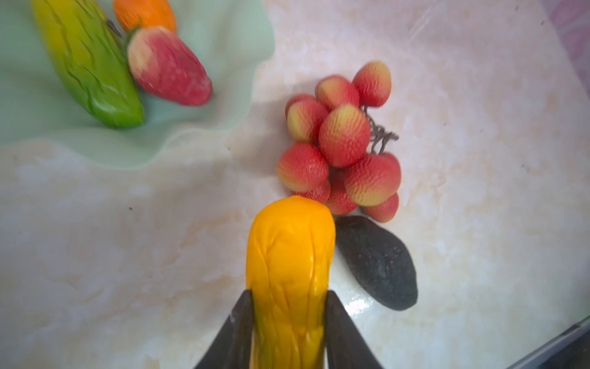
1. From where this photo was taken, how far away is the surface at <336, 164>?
15.0 cm
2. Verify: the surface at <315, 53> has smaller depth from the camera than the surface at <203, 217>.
no
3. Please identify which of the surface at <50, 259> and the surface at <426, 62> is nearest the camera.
the surface at <50, 259>
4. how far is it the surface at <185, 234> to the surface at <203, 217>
2.1 cm
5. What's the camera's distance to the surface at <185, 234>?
18.5 cm
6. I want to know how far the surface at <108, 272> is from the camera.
16.6 cm
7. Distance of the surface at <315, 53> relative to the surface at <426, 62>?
18.2 cm
